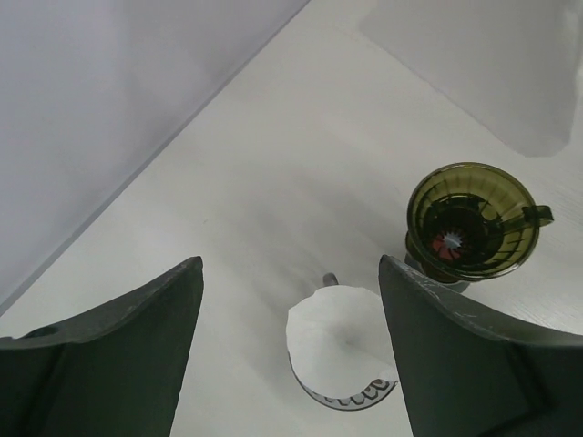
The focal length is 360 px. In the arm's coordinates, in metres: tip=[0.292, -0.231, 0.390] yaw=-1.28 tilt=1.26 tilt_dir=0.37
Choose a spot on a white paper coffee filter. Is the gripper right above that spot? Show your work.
White paper coffee filter: at (339, 340)
Where the gripper would land: (347, 320)
Error right in the picture ≈ -0.011 m
Error up in the picture ≈ -0.020 m
Picture right, in the arm's axes = (cos(yaw), sin(yaw)) = (cos(-1.28), sin(-1.28)) = (0.287, -0.958)
Picture up, in the arm's axes = (-sin(yaw), cos(yaw)) = (0.958, 0.287)
Move = error right × picture right + error up × picture up = -0.011 × (0.287, -0.958) + (-0.020) × (0.958, 0.287) = (-0.022, 0.005) m
Goal = tip + move = (0.292, -0.231) + (-0.022, 0.005) = (0.270, -0.226) m
Distance to move = √((-0.022)² + 0.005²) = 0.023 m
Lined up (within 0.02 m)? 0.023 ≥ 0.02, so no
